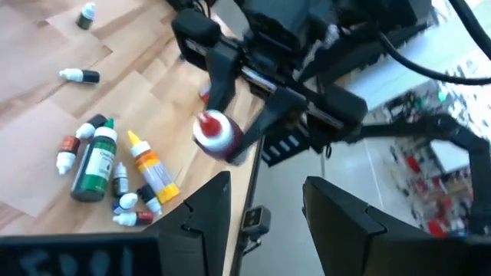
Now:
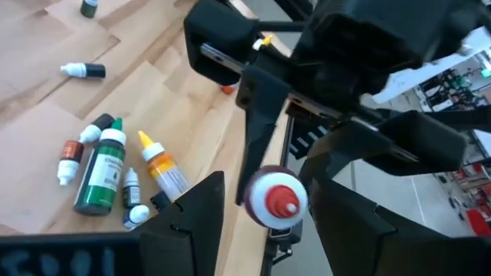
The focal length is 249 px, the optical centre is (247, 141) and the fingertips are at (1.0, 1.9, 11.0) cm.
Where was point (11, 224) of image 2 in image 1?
[14, 205]
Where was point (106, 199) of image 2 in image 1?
[100, 186]
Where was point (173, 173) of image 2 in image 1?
[159, 168]
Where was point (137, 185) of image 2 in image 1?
[126, 177]
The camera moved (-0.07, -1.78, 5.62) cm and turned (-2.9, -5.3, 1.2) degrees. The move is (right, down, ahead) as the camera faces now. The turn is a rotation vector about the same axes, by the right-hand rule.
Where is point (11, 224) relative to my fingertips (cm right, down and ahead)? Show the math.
In image 1: (14, 205)
Lens distortion: small
Without the rotation = (14, 205) rotated by (2.9, 5.3, -1.2) degrees = (57, 192)
Disparity in x = 57 - 11 = 46 px
Pixels from centre = 57 - 247 = -190 px
Depth = (focal length * move right - pixels from centre * move ahead) / disparity = (249 * (-0.07) - (-190) * 5.62) / 46 = (-17.43 - (-1067.8)) / 46 = 1050.37 / 46 = 22.8 cm
Right of the camera: about -21.8 cm
Down from the camera: about 7.7 cm
From the fingertips = (right, down, depth) - fingertips = (-21.8, 7.7, 22.8) - (1.0, 1.9, 11.0) = (-22.8, 5.8, 11.8) cm
Between the fingers? no
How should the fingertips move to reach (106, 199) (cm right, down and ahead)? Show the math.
In image 1: (100, 186)
Lens distortion: small
Without the rotation = (100, 186) rotated by (2.9, 5.3, -1.2) degrees = (131, 174)
Disparity in x = 131 - 106 = 25 px
Pixels from centre = 131 - 247 = -116 px
Depth = (focal length * move right - pixels from centre * move ahead) / disparity = (249 * (-0.07) - (-116) * 5.62) / 25 = (-17.43 - (-651.92)) / 25 = 634.49 / 25 = 25.4 cm
Right of the camera = (x - centre x) * depth / focal length = (106 - 247) * 25.4 / 249 = -14.4 cm
Down from the camera = (y - centre y) * depth / focal length = (199 - 141) * 25.4 / 249 = 5.9 cm
From the fingertips = (right, down, depth) - fingertips = (-14.4, 5.9, 25.4) - (1.0, 1.9, 11.0) = (-15.4, 4.0, 14.4) cm
Between the fingers? no
